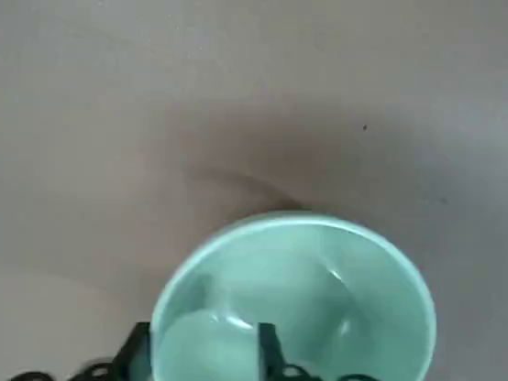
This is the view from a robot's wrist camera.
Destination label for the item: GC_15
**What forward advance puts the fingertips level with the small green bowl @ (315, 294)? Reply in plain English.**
2.8 centimetres along the approach axis.

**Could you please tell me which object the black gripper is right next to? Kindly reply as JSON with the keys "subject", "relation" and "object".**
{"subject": "black gripper", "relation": "next to", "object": "green bowl"}

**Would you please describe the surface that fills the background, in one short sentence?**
It is a plain, flat, greyish-beige surface.

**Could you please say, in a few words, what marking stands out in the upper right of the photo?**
A tiny dark speck

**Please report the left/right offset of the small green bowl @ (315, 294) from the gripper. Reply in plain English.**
My estimate is 5.4 centimetres to the right.

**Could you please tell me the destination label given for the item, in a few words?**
GC_15

